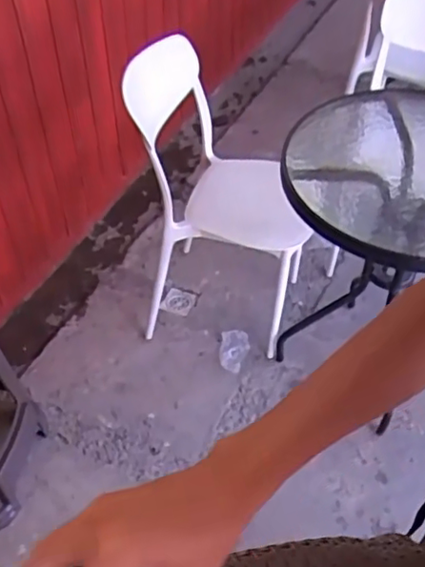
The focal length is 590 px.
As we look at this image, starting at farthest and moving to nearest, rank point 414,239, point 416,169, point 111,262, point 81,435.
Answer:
point 111,262 → point 81,435 → point 416,169 → point 414,239

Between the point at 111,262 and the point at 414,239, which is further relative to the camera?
the point at 111,262

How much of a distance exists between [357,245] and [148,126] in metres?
0.59

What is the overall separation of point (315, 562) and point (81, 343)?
1.56 m

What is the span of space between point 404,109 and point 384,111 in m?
0.06

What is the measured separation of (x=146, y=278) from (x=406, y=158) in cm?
101.9

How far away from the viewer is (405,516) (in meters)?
1.47

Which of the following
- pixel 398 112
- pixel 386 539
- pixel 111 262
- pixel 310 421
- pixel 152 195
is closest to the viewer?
pixel 310 421

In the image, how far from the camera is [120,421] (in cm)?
170.8

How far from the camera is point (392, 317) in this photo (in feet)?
1.45

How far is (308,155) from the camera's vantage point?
1375 millimetres

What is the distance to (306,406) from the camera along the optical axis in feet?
1.29

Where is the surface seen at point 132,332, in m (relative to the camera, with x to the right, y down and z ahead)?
(-0.268, 0.168, 2.004)

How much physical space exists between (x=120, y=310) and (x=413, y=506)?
1.14 meters

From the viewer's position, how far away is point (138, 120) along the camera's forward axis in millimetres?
1491

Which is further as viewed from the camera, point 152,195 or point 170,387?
point 152,195

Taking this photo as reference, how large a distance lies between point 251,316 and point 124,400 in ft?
1.62

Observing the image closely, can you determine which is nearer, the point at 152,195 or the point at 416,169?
the point at 416,169

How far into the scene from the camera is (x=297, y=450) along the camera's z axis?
1.227ft

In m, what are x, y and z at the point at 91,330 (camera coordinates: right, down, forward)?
(-0.399, 0.159, 1.972)

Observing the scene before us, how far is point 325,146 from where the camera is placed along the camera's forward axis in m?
1.39

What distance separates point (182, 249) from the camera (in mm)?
2184

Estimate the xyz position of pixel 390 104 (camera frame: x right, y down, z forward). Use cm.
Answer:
(43.4, -42.7, 152.1)
